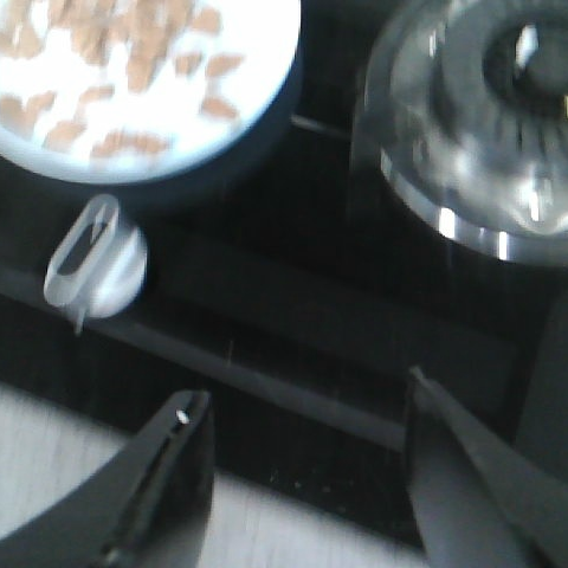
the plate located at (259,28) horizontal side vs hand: Left.
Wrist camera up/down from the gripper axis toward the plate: Up.
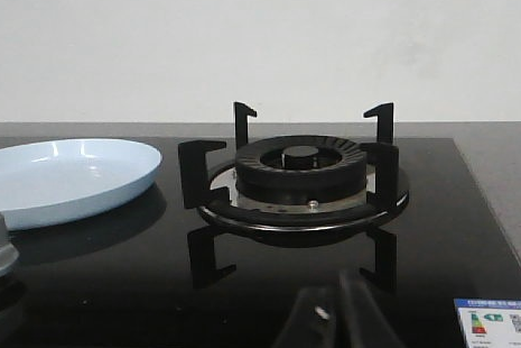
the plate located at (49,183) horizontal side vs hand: Left.
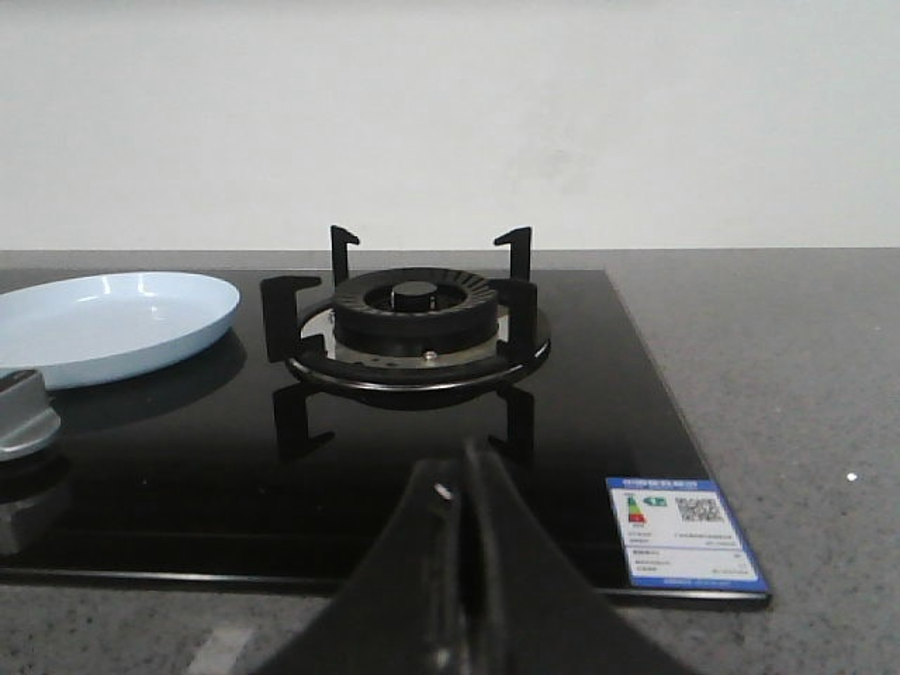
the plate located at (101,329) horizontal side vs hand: Left.
